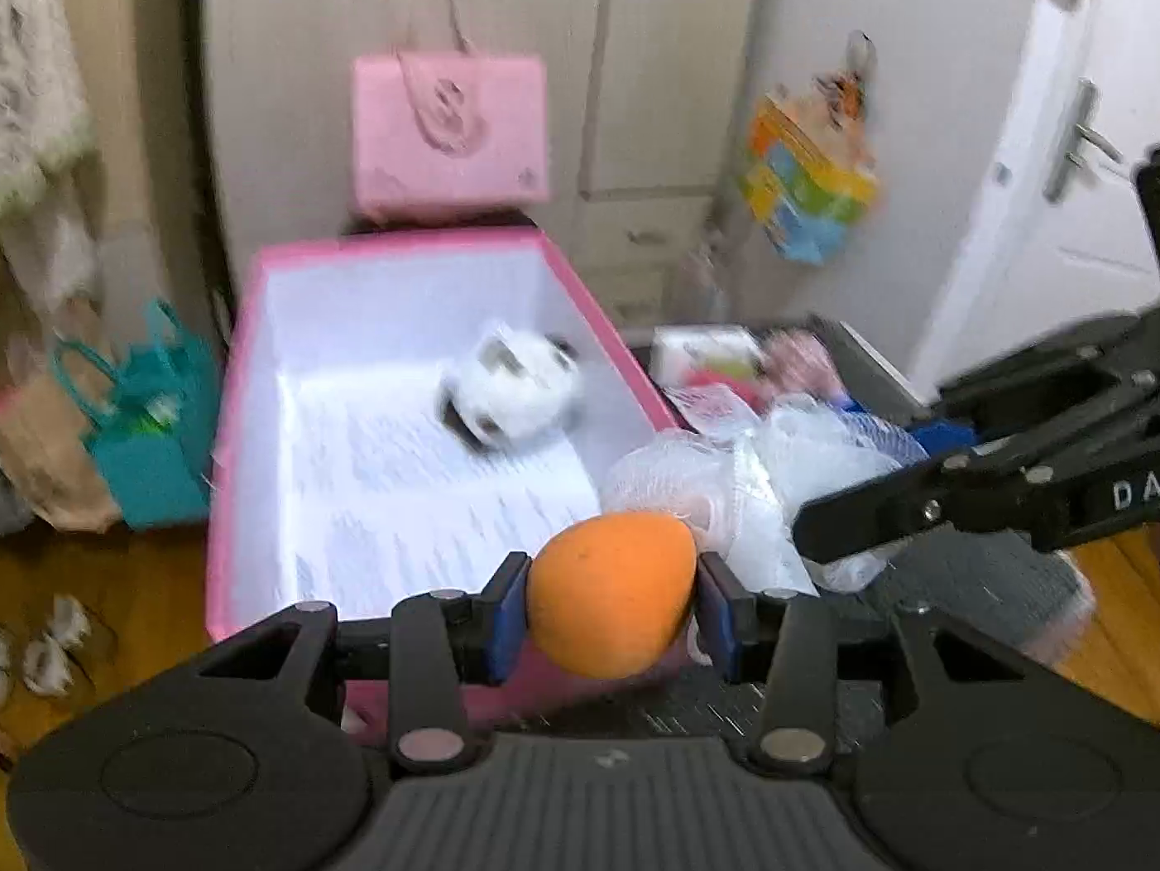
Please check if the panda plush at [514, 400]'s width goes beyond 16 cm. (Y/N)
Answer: N
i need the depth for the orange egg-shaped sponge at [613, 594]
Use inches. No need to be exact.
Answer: roughly 5 in
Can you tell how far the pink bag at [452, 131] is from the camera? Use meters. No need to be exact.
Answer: roughly 0.89 m
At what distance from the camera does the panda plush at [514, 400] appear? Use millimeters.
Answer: roughly 362 mm
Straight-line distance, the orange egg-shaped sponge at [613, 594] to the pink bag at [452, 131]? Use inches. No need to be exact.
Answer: roughly 37 in
